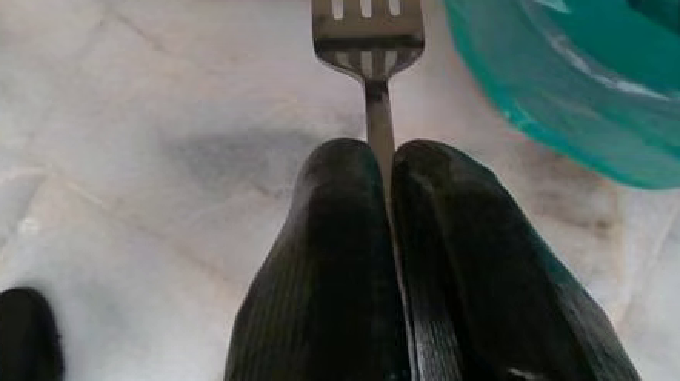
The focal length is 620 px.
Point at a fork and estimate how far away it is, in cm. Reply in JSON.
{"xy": [370, 48], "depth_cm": 12.9}
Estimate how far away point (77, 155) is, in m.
0.679
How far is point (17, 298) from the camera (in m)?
0.631
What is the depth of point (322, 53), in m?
0.135
